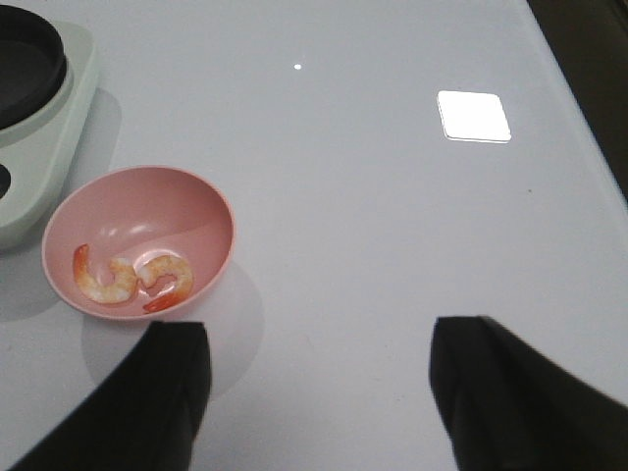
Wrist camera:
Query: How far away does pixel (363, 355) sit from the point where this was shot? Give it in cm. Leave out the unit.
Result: 38.0
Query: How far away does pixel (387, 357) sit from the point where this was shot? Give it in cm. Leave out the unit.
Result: 38.1
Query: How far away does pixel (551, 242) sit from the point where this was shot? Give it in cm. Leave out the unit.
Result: 45.9
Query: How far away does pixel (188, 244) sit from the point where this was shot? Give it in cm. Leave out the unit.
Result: 40.2
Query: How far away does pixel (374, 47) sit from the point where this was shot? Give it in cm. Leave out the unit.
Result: 60.3
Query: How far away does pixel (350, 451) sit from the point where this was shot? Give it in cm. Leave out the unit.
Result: 34.1
